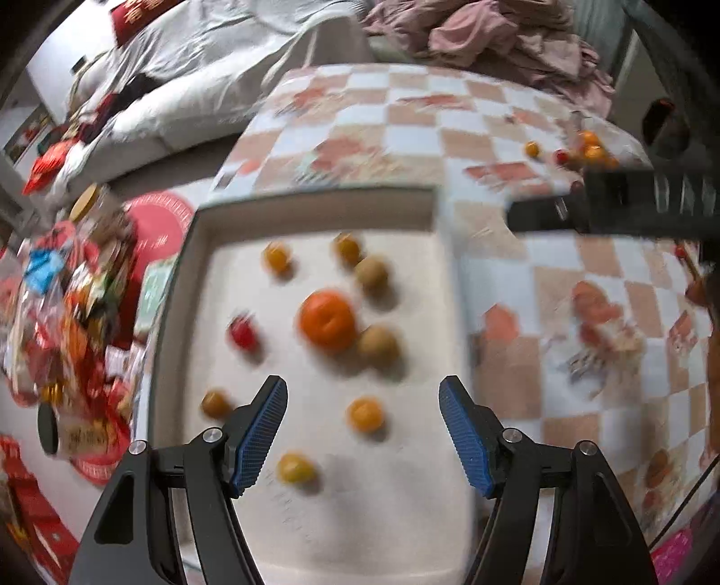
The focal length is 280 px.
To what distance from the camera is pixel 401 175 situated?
247mm

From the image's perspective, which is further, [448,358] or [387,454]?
[448,358]

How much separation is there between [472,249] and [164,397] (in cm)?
26.5

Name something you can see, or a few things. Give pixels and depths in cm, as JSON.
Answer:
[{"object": "red tomato", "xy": [241, 333], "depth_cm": 17.2}, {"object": "shallow white tray", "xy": [311, 209], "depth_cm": 21.6}]

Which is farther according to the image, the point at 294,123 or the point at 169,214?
the point at 169,214

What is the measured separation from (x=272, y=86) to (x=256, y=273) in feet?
3.132

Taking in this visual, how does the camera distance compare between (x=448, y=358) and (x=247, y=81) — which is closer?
(x=448, y=358)

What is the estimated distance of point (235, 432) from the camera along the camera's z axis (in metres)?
0.073

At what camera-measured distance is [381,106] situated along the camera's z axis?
304 millimetres

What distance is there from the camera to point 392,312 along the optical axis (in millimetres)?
192

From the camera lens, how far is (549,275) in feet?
0.653

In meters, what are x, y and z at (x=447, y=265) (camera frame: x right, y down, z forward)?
(0.058, -0.029, 0.182)

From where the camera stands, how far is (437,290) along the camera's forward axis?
198 millimetres

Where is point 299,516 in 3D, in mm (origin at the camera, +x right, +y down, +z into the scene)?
(-41, 137, 140)

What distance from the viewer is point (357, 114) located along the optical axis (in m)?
0.297

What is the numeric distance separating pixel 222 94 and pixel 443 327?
1.160 metres

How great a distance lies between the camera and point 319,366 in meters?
0.179

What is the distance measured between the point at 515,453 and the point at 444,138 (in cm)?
31.9
